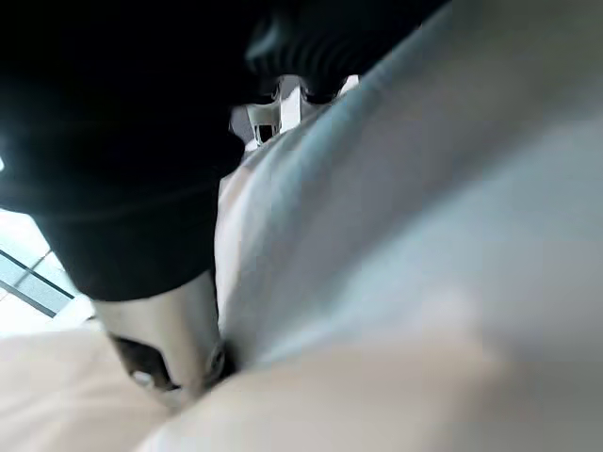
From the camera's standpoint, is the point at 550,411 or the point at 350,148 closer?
the point at 550,411

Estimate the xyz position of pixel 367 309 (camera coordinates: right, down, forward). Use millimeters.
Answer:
(19, 18, 71)

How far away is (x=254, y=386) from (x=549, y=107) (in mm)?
93

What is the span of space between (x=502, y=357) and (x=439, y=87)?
0.06 metres

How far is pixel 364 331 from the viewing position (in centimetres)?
6.9

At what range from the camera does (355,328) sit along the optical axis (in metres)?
0.07

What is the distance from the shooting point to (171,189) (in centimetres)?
5.5

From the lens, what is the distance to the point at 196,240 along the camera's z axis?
65mm

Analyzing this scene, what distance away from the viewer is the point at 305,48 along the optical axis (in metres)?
0.06

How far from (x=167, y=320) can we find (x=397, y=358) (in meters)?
0.06

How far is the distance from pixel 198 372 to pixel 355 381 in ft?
0.15

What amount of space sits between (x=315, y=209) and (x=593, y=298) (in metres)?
0.06

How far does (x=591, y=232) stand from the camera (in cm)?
5.0

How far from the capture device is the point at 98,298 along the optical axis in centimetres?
6.7

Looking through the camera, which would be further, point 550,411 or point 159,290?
point 159,290

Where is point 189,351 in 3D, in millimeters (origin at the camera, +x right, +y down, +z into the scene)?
(-28, 32, 78)

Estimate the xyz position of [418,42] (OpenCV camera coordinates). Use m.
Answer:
(0.031, -0.049, 0.071)

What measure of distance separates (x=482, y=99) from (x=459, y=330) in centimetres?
5.0

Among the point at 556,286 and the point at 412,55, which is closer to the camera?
the point at 556,286

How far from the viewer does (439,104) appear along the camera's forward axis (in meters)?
0.07

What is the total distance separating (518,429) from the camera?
0.155 ft
